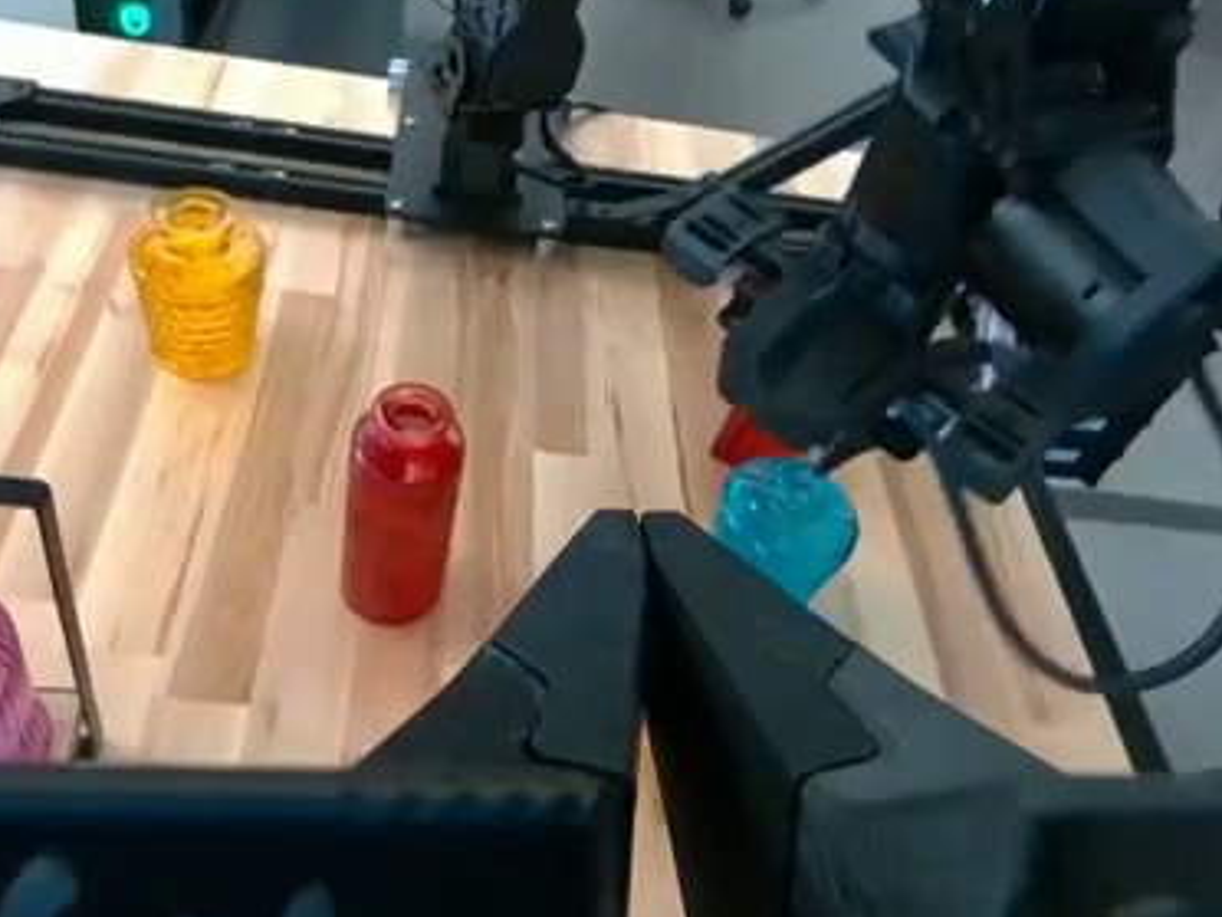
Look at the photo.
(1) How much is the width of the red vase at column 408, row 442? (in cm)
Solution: Around 4.7 centimetres across.
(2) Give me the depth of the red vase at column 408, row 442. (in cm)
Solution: The camera is 45.7 centimetres from the red vase at column 408, row 442.
